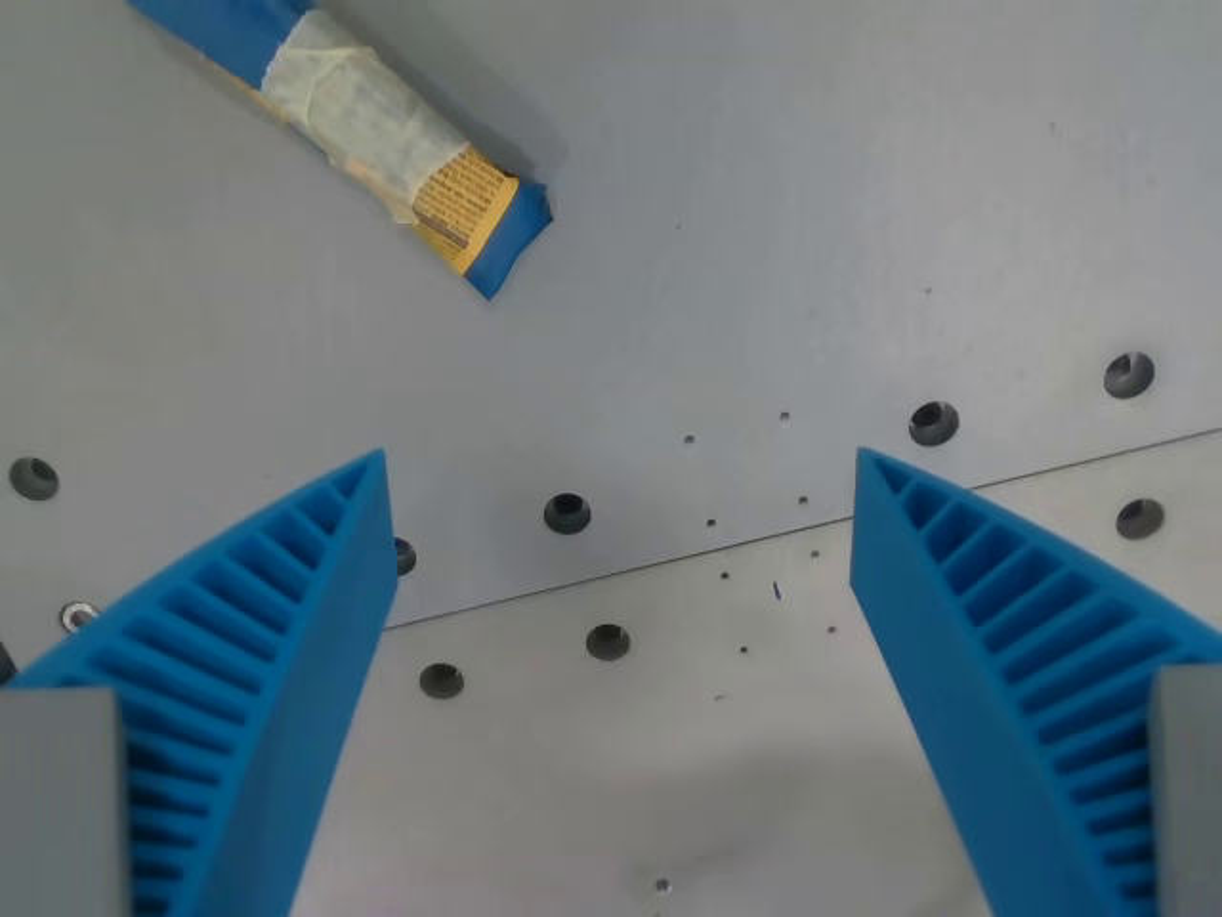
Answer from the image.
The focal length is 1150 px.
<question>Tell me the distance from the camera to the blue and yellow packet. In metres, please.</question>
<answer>About 0.337 m.</answer>
